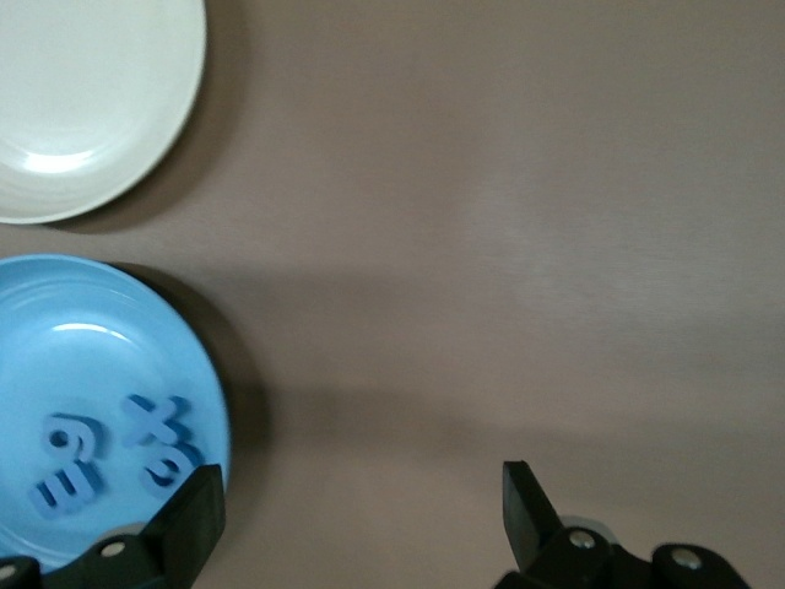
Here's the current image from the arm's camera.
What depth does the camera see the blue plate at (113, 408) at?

approx. 27.0 centimetres

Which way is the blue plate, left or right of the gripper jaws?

left

